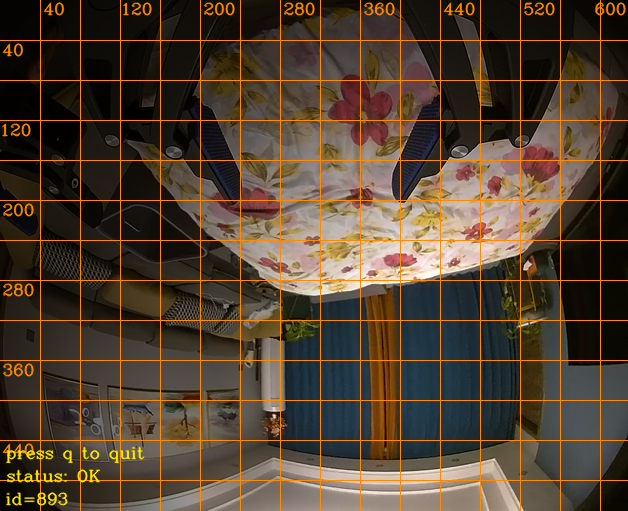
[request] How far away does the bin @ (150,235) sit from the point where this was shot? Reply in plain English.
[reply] I'd say 21.4 inches.
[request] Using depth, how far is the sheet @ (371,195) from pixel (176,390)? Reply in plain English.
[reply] About 107.9 inches, straight-line.
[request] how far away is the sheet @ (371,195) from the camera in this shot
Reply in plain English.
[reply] About 12.2 inches.
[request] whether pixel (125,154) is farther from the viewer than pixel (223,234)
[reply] yes
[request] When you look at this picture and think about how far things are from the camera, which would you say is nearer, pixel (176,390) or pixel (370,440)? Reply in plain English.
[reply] The nearer one is pixel (176,390).
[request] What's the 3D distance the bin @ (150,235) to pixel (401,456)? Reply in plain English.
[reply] Roughly 137.7 inches.
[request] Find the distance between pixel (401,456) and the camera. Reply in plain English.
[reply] Pixel (401,456) sits about 86.6 inches away.
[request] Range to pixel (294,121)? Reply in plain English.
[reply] Somewhere near 8.3 inches.
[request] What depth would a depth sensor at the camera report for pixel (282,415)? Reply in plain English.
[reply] 119.9 inches from the camera.
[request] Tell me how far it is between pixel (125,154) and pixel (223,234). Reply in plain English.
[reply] Somewhere around 19.0 inches.
